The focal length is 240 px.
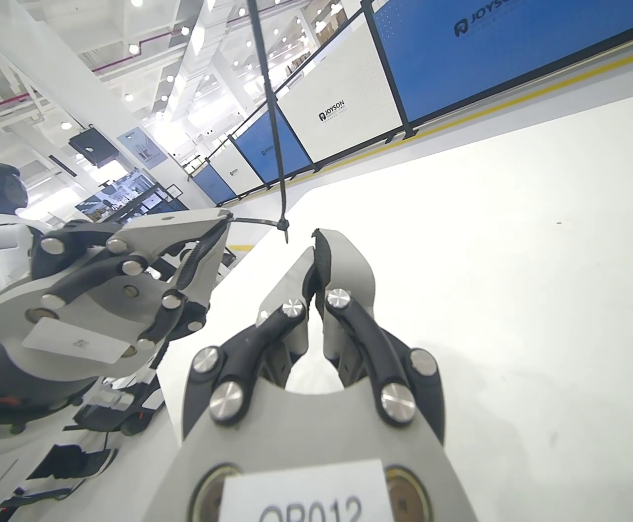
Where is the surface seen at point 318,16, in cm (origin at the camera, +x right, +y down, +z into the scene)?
(-5.6, -483.9, 464.2)

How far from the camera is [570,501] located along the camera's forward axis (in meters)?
0.105

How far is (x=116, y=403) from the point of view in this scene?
116.4 centimetres

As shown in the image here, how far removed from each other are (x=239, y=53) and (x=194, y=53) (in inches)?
36.22

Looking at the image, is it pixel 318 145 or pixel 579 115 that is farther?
pixel 318 145

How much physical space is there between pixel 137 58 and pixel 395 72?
519.8cm

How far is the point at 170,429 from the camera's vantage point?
3.846 ft

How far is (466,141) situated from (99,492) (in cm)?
305.9

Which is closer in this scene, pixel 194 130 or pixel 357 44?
pixel 357 44

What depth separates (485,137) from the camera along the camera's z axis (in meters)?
1.459

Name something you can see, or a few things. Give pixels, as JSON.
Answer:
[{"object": "zip tie", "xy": [272, 115]}]

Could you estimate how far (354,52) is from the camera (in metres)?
1.940

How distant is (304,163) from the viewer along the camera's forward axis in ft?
10.361

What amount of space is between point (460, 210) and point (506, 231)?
64 mm

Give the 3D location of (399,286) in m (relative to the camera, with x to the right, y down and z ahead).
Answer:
(0.089, 0.044, 0.254)

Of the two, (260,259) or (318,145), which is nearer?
(260,259)

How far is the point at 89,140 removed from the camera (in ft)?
12.031

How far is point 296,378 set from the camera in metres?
0.237
